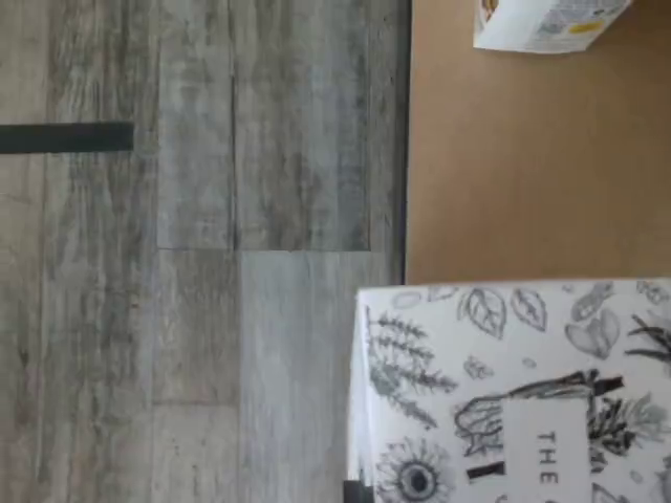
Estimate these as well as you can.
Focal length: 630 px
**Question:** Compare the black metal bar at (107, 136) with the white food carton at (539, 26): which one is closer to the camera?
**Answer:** white food carton

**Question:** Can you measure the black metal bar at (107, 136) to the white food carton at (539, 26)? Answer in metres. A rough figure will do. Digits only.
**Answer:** 0.27

